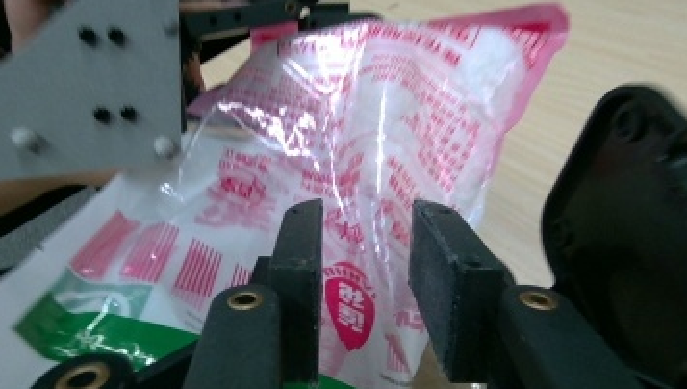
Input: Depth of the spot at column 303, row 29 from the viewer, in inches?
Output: 7.3 inches
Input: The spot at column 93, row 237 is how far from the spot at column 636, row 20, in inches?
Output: 18.6 inches
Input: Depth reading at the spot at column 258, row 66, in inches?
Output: 6.8 inches
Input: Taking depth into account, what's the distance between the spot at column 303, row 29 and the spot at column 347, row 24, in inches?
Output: 0.8 inches
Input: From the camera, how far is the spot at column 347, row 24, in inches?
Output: 7.1 inches
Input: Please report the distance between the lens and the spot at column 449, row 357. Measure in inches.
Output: 3.1 inches
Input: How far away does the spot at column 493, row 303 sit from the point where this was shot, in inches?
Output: 3.0 inches
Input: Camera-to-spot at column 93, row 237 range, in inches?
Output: 5.3 inches
